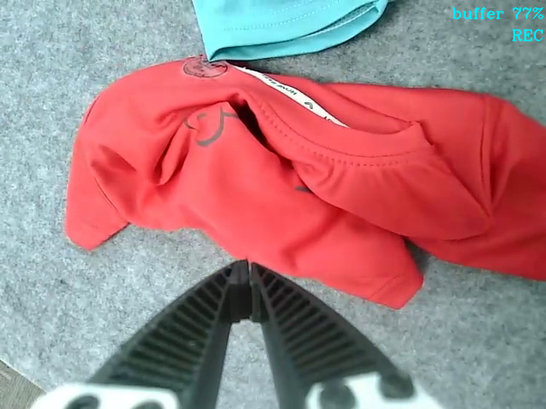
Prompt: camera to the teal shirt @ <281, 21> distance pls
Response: ~21.2 cm

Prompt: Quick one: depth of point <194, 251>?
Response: ~24.9 cm

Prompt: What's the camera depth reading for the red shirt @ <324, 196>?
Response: ~19.2 cm

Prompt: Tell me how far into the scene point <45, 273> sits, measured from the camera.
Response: ~26.8 cm

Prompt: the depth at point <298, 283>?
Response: ~23.7 cm

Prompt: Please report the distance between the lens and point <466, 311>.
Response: ~22.1 cm

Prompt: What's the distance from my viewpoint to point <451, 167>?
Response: ~19.7 cm

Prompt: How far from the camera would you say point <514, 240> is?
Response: ~20.3 cm

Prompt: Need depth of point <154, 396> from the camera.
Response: ~7.4 cm

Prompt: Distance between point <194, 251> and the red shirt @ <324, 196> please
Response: ~10.1 cm

